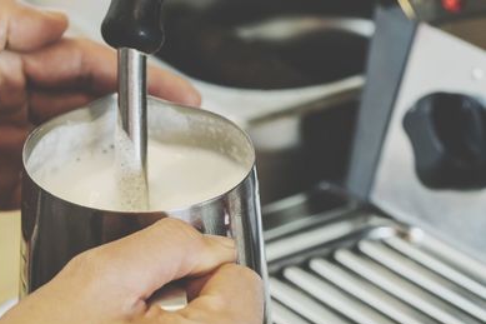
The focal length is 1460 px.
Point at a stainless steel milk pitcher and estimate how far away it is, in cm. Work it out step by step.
Location: (99, 225)
Opposite edges: (24, 205), (254, 178)
Size in the image = sqrt((254 - 24)**2 + (205 - 178)**2) = 232 px
True size ~ 8.0 cm
Distance from the camera = focal length * true size / size in the image = 1460 * 8.0 / 232 = 50.3 cm
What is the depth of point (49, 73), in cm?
67.4
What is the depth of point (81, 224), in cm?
48.5
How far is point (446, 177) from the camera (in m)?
0.678
